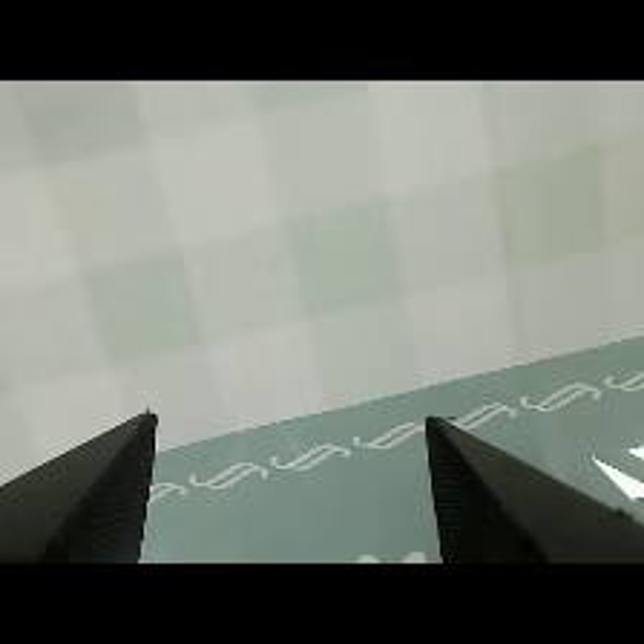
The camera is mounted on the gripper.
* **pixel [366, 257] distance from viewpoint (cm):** 25.8
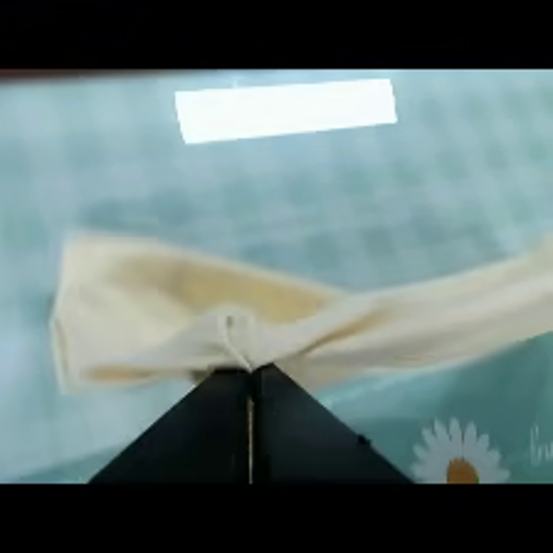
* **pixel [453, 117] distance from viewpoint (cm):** 78.3
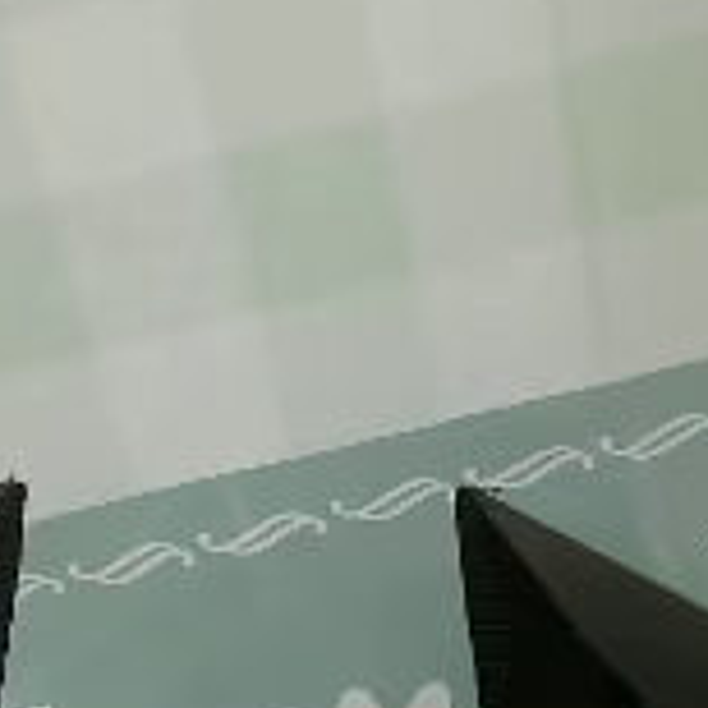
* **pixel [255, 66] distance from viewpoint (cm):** 24.2
